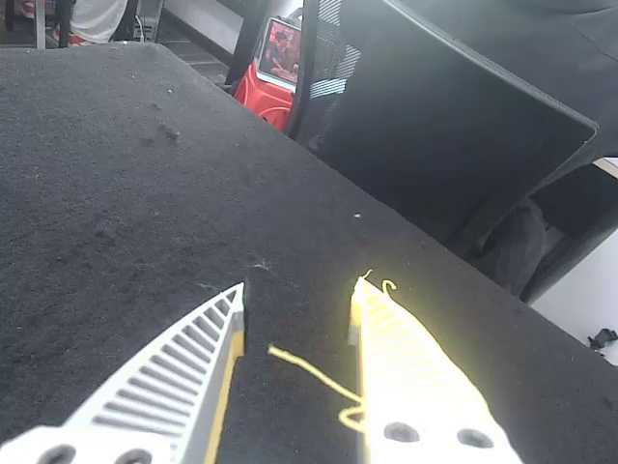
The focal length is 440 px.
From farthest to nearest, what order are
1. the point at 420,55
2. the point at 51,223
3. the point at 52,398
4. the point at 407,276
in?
1. the point at 420,55
2. the point at 407,276
3. the point at 51,223
4. the point at 52,398

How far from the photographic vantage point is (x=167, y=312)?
0.284 meters

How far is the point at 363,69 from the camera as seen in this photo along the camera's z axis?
0.589 m

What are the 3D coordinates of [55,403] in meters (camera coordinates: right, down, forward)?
(-0.121, 0.088, 0.219)

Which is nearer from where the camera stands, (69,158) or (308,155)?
(69,158)

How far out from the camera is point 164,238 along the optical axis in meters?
0.334

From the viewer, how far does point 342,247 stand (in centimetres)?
41.0

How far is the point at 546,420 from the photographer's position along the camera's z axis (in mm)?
345

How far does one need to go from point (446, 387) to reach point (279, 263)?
0.278 metres

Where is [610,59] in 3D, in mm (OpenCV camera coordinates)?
(354, -190, 492)

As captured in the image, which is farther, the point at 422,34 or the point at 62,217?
the point at 422,34

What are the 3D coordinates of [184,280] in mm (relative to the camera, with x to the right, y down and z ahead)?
(-79, 38, 310)

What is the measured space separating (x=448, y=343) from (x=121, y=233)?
27.5 centimetres

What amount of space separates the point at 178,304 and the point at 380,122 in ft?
1.419

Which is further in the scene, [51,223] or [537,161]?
[537,161]

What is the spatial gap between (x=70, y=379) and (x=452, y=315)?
0.310m

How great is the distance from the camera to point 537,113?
52.3cm

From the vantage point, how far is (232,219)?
1.252 ft

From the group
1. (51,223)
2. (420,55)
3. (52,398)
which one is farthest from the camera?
(420,55)

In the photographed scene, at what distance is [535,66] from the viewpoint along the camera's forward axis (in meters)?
0.521

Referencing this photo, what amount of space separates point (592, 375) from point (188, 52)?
2288mm

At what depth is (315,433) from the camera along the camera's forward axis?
260mm

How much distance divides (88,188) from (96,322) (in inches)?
5.06
